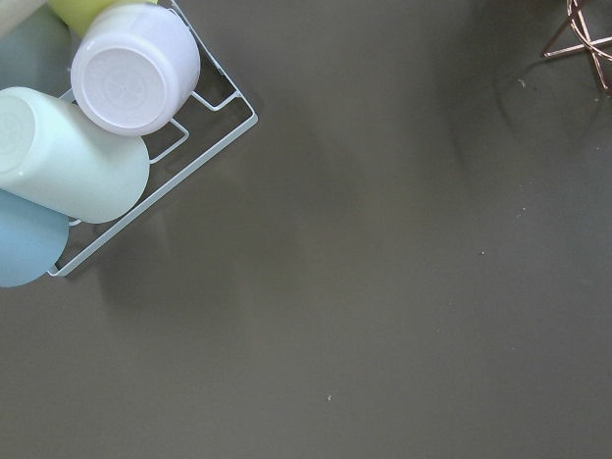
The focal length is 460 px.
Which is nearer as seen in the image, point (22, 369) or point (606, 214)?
point (606, 214)

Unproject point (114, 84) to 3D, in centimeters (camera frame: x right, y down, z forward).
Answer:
(-10.6, -8.0, 25.2)

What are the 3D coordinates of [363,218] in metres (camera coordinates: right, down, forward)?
(0.049, -0.010, 0.387)

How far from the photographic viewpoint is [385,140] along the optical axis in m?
0.393

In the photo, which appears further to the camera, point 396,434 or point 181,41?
point 396,434

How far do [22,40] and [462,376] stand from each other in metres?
0.407

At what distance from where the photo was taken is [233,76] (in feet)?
1.357

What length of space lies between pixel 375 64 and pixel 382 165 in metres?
0.091

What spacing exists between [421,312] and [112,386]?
0.272 m

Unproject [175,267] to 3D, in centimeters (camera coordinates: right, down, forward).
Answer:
(-11.5, 3.3, 40.0)

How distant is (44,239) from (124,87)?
121mm

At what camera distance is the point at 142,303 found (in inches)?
15.72

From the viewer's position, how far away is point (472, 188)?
0.380 meters

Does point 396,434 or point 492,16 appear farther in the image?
point 492,16

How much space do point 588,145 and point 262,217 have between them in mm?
277

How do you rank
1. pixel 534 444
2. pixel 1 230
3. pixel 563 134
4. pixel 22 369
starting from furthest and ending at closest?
pixel 22 369, pixel 563 134, pixel 534 444, pixel 1 230

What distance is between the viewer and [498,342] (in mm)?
363

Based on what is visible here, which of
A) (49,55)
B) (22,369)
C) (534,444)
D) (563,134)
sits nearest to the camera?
(49,55)

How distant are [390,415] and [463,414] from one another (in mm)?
57

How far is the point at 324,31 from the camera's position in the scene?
1.343 ft

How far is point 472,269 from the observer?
0.372 meters

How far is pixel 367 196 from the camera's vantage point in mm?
389

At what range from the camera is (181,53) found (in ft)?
0.925
